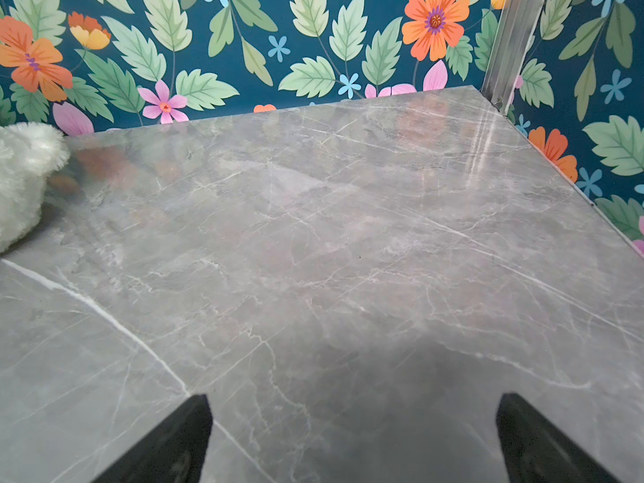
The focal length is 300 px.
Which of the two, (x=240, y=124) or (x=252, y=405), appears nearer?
(x=252, y=405)

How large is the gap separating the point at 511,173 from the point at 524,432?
266mm

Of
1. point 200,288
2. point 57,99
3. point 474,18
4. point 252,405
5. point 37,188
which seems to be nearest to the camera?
point 252,405

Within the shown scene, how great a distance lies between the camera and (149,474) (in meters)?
0.072

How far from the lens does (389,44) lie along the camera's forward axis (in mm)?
375

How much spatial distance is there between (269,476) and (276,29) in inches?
16.04

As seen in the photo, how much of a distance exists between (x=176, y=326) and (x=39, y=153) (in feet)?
0.624

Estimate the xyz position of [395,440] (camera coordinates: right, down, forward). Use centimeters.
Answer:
(3.9, 9.8, 15.3)

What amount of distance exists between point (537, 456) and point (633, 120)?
13.84 inches

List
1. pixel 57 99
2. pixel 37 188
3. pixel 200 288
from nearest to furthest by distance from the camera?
pixel 200 288
pixel 37 188
pixel 57 99

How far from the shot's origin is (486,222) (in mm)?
240

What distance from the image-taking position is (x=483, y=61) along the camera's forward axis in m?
0.392

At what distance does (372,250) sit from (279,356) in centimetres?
10.3

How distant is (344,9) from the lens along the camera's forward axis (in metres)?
0.350

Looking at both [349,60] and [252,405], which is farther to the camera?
[349,60]

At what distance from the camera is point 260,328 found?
0.669ft

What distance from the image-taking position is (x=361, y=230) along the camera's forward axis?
0.823ft

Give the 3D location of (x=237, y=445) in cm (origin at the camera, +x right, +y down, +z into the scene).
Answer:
(-4.4, 10.2, 16.2)

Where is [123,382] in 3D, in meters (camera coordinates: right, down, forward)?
(-0.121, 0.081, 0.192)

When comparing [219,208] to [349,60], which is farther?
[349,60]

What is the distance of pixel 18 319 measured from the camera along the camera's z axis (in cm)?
23.2

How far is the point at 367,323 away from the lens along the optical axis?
19.7 centimetres

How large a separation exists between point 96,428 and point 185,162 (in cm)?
25.5
